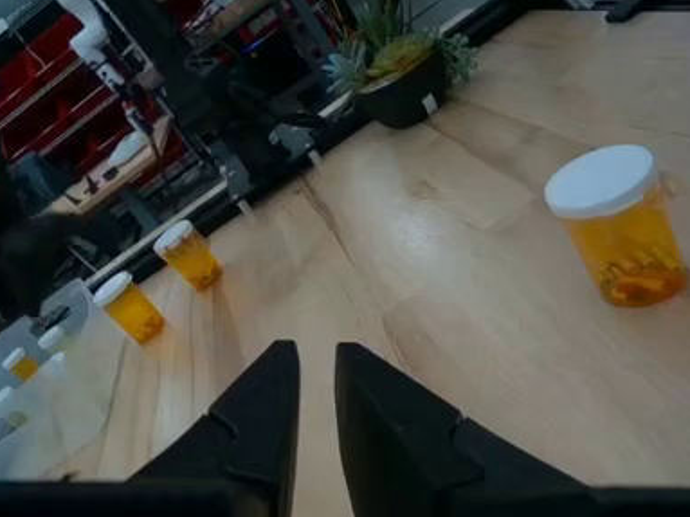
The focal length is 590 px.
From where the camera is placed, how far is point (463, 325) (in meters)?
0.351

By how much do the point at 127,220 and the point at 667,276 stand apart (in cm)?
314.4

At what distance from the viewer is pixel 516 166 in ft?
1.528

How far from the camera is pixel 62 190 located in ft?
10.824

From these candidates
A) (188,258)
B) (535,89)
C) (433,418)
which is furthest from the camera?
(188,258)

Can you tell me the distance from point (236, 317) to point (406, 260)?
169 mm

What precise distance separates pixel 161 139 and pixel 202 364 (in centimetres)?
193.9

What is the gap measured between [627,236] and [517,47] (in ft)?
1.470

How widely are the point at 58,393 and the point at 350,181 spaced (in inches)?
13.99

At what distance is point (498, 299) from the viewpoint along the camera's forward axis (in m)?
0.354

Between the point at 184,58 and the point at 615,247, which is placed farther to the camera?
the point at 184,58

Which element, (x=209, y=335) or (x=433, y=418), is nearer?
(x=433, y=418)

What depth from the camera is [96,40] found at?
2.226 m

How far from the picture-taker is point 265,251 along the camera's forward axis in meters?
0.602

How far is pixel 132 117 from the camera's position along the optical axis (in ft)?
8.014

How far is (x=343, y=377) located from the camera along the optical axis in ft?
0.314

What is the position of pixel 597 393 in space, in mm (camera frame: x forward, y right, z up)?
(271, 110, -60)

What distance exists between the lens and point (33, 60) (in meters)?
3.306

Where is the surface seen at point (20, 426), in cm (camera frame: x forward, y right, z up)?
(48.6, -29.1, -15.0)

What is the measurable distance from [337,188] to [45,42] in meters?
3.430

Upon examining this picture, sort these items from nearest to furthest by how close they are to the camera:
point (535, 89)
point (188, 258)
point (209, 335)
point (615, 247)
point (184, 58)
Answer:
point (615, 247) → point (209, 335) → point (535, 89) → point (188, 258) → point (184, 58)

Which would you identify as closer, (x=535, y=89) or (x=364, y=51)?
(x=535, y=89)

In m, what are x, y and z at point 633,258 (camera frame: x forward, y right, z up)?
(0.282, 0.130, 0.000)
